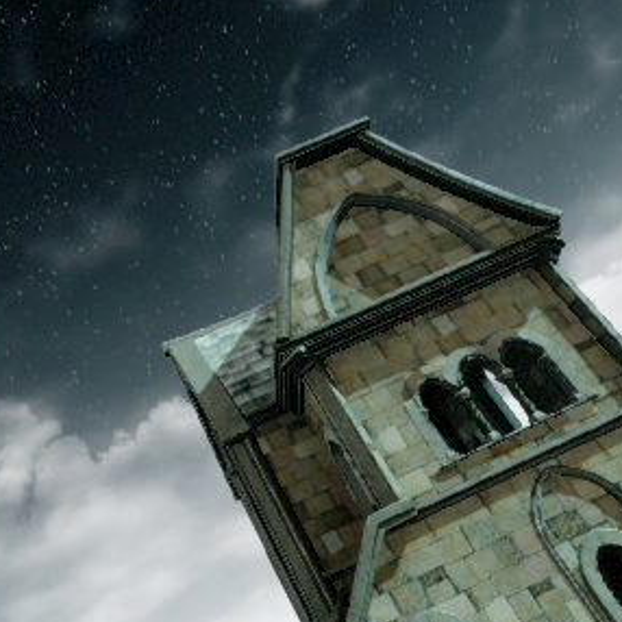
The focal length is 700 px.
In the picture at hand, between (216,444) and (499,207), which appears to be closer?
(499,207)

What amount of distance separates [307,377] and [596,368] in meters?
5.69

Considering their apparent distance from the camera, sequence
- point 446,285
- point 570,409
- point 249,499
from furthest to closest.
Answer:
point 249,499 → point 446,285 → point 570,409

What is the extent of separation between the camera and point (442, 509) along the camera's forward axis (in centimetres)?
1340

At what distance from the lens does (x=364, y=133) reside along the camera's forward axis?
1765 cm

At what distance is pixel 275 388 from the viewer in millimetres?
16160

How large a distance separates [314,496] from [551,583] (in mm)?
5172

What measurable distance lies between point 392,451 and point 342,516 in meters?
2.62

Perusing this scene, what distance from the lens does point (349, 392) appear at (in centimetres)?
1469

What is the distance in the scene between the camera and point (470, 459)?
1398 centimetres

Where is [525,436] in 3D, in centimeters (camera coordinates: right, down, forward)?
(403, 252, 1430)

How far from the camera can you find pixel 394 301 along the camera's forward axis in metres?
15.5

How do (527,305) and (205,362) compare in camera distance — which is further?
(205,362)

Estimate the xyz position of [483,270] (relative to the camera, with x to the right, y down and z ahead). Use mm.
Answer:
(3552, -742, 16095)

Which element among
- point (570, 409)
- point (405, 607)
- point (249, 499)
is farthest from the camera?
point (249, 499)

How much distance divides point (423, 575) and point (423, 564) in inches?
7.8

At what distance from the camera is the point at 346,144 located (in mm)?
17769

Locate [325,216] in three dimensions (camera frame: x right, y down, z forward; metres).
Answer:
(0.21, -2.09, 16.78)

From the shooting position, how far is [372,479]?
13.7 metres

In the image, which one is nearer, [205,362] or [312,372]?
[312,372]

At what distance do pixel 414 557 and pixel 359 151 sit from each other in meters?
9.74

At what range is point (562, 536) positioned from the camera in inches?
525

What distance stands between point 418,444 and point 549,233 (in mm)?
5652
